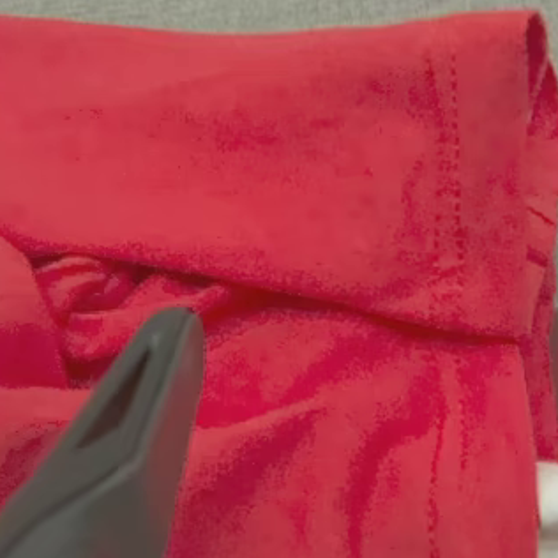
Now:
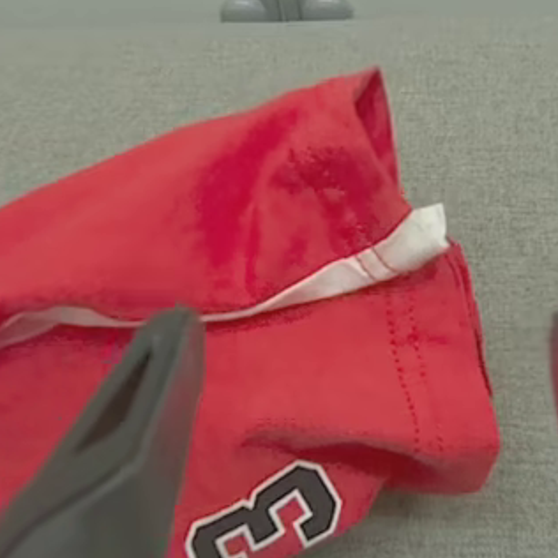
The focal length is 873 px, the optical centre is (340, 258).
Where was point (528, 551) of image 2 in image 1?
out of view
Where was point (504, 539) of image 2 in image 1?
out of view
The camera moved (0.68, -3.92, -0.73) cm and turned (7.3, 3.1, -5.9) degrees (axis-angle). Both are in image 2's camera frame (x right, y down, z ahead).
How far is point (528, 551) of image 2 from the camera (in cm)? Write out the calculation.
Match in image 1: out of view, so can't triangulate
Estimated depth ≈ 19.8 cm
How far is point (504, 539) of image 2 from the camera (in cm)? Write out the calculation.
Match in image 1: out of view, so can't triangulate
Estimated depth ≈ 20.1 cm
